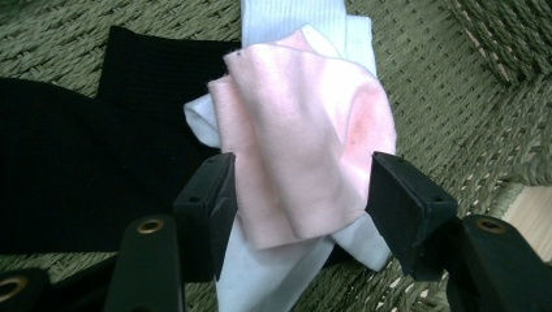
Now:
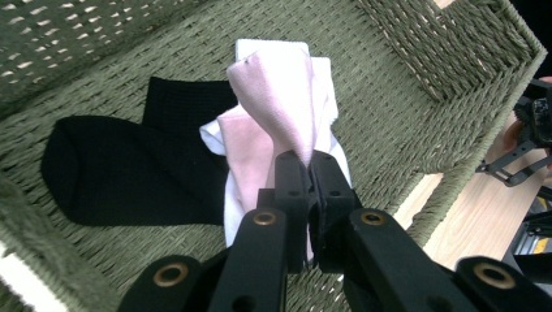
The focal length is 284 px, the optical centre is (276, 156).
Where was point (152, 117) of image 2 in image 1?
[113, 88]
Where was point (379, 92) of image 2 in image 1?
[432, 70]
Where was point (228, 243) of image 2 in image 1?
[219, 288]
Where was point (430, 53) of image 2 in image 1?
[508, 16]
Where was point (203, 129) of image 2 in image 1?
[189, 108]
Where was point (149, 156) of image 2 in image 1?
[100, 146]
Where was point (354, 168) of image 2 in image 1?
hidden
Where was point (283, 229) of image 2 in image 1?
on the gripper
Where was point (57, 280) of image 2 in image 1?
out of view
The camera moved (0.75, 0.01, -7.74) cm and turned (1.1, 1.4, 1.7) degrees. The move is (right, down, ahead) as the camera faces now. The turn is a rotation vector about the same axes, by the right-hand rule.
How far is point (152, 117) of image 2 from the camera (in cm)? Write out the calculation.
Match in image 1: (113, 88)
Lens distortion: small
Without the rotation = (113, 88) rotated by (-1.1, -1.4, -1.7) degrees = (102, 98)
Disparity in x = 102 - 152 = -50 px
Pixels from centre = 102 - 276 = -174 px
Depth = (focal length · move right - pixels from centre · move ahead) / disparity = (284 · 0.75 - (-174) · (-7.74)) / (-50) = (213 - 1346.76) / (-50) = -1133.76 / (-50) = 22.7 cm
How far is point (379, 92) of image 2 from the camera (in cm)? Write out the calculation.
Match in image 1: (432, 70)
Lens distortion: small
Without the rotation = (432, 70) rotated by (-1.1, -1.4, -1.7) degrees = (420, 73)
Disparity in x = 420 - 379 = 41 px
Pixels from centre = 420 - 276 = 144 px
Depth = (focal length · move right - pixels from centre · move ahead) / disparity = (284 · 0.75 - 144 · (-7.74)) / 41 = (213 - (-1114.56)) / 41 = 1327.56 / 41 = 32.4 cm
